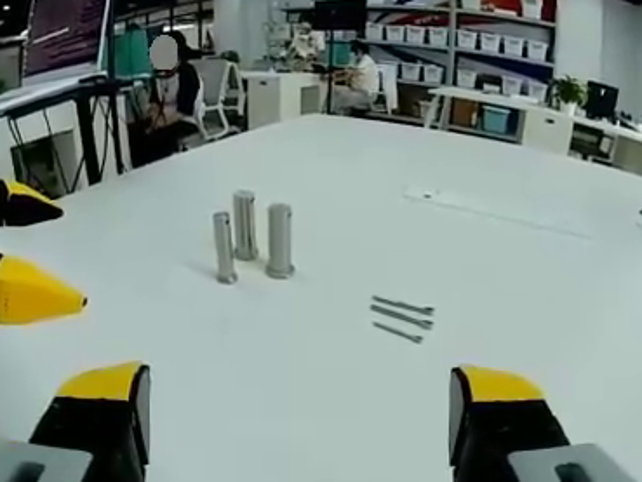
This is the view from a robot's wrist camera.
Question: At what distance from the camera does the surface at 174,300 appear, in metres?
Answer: approx. 0.285 metres

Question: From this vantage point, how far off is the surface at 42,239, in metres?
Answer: approx. 0.346 metres

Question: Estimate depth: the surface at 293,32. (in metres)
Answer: approx. 4.644 metres

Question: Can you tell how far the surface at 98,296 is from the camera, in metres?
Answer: approx. 0.274 metres

